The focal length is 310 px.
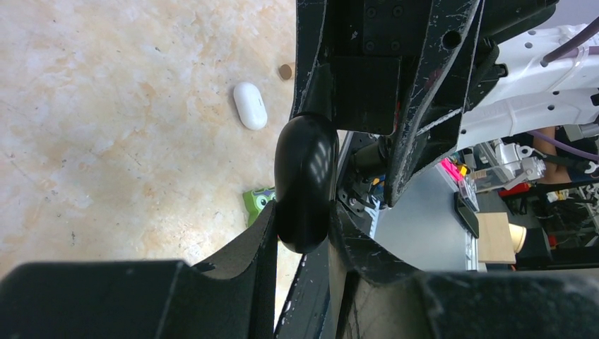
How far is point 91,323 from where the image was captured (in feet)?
0.097

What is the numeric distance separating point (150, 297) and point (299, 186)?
85 millimetres

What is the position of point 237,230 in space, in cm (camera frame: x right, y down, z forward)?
(-7.9, 7.2, 36.1)

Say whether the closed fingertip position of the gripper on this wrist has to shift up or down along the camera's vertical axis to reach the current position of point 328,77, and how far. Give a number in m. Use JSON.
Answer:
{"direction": "up", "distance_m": 0.074}

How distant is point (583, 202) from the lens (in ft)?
17.026

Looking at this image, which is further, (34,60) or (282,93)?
(282,93)

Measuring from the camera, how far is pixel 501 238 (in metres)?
2.605

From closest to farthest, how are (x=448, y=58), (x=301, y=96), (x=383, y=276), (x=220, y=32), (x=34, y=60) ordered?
(x=383, y=276) → (x=448, y=58) → (x=301, y=96) → (x=34, y=60) → (x=220, y=32)

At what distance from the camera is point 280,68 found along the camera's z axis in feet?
1.645

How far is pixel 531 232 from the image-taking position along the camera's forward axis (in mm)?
3651

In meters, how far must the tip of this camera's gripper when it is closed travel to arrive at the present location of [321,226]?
0.024

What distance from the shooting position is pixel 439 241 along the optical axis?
729 mm

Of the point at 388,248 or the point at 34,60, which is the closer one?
the point at 34,60

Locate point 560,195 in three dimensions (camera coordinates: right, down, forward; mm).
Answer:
(4461, 460, 5256)

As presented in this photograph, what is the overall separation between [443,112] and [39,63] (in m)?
0.332

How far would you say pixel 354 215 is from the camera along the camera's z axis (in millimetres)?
517

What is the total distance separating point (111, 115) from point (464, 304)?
0.343 metres

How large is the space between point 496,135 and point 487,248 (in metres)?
2.712

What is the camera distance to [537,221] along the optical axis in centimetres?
535.8

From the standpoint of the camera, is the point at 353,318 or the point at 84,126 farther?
the point at 84,126

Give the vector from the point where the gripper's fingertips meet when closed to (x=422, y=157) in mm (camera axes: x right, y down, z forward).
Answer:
(66, -26, 23)

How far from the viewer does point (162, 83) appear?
34.6 cm

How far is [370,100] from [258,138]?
0.254m

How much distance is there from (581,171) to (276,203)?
1545 mm

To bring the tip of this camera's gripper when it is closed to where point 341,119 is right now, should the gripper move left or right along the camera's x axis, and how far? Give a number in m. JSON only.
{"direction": "right", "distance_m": 0.025}

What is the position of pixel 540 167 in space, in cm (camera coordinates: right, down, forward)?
(69.1, -0.5, 88.6)

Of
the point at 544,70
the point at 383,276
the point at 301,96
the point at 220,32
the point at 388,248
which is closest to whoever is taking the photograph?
the point at 383,276
